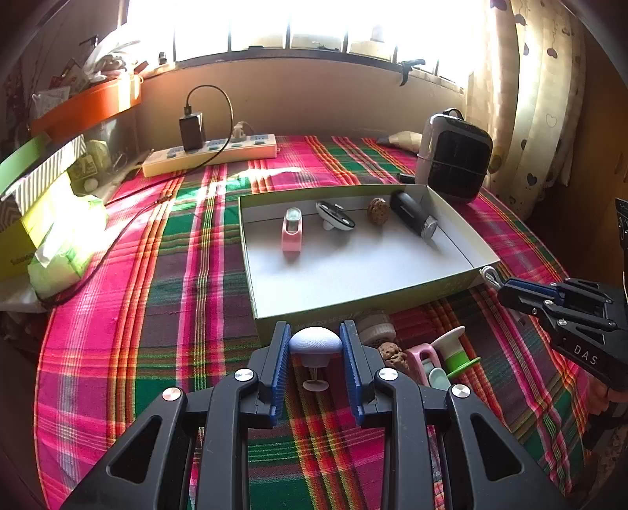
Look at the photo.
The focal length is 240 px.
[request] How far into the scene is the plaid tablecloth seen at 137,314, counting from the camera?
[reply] Estimated at 16.6 centimetres.
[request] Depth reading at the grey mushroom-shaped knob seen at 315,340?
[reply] It's about 10.6 centimetres away.
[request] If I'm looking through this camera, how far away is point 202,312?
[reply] 17.5 centimetres or so.
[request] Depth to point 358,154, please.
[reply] I'd say 43.3 centimetres.
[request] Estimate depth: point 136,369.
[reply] Looks like 13.4 centimetres.
